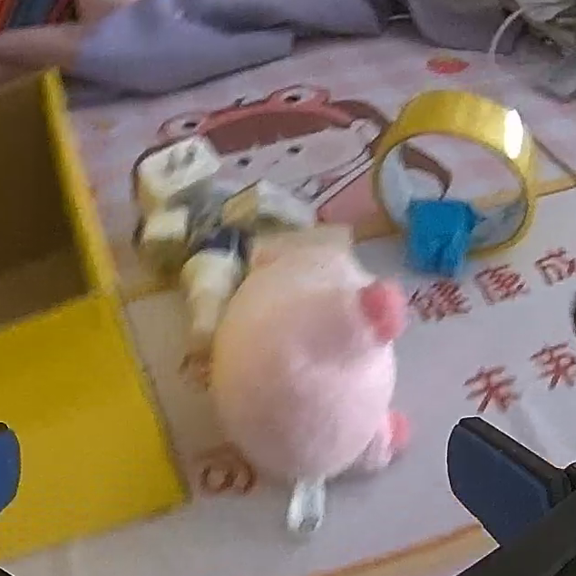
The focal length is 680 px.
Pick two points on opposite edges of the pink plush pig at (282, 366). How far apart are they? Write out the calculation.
True size ≈ 6.8 cm
Edge pixels: (212, 368), (395, 363)
Apparent size = √((395 - 212)² + (368 - 363)²) = 183 px
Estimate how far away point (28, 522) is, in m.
0.25
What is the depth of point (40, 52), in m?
0.57
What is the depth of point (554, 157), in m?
0.42
